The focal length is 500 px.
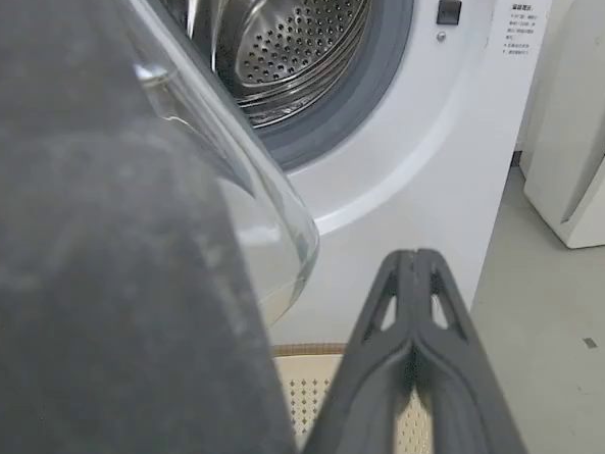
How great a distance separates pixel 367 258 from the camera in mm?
584

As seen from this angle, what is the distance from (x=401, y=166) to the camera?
0.530m

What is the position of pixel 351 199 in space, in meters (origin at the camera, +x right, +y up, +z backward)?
(0.051, 0.030, -0.549)

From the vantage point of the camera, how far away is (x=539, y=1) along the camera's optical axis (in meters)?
0.421

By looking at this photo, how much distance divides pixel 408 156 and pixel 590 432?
452 mm

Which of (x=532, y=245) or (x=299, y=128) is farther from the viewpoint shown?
(x=532, y=245)

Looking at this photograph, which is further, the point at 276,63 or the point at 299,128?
the point at 276,63

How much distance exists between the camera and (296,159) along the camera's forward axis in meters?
0.519

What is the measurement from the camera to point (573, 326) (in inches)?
29.25

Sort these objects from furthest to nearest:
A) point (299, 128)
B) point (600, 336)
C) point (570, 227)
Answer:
point (570, 227) → point (600, 336) → point (299, 128)

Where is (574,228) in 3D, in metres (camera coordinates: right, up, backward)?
(0.502, -0.002, -0.852)

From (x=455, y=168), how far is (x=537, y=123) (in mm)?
613

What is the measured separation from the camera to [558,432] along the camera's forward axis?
0.603 metres

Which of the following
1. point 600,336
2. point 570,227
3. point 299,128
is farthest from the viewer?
point 570,227

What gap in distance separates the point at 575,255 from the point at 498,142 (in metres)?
0.512

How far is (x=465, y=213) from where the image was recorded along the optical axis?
56.4 centimetres

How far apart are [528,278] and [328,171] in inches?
20.05

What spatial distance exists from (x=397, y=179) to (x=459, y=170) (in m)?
0.070

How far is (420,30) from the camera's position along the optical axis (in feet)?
1.479

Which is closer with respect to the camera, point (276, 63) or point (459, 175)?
point (459, 175)

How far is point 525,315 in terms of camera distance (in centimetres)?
77.1

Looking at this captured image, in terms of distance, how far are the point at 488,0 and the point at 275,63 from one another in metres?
0.452

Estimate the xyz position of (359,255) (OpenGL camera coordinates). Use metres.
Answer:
(0.064, -0.034, -0.582)
